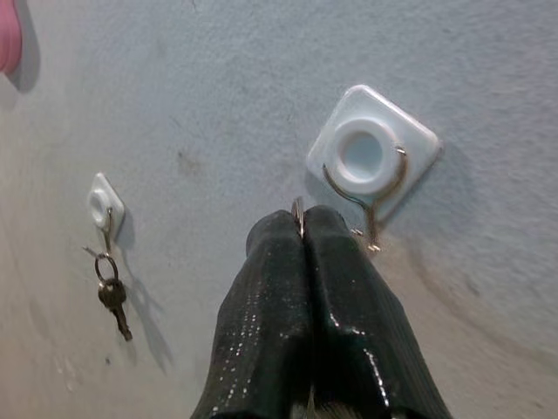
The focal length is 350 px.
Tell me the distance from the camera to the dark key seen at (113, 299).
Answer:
It's about 10.9 inches away.
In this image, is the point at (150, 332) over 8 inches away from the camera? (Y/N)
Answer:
Y
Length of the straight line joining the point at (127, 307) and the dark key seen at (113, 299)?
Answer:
0.8 inches
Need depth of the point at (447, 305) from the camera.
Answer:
The depth is 5.1 inches.
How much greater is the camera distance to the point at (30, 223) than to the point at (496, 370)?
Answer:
Roughly 11.0 inches.
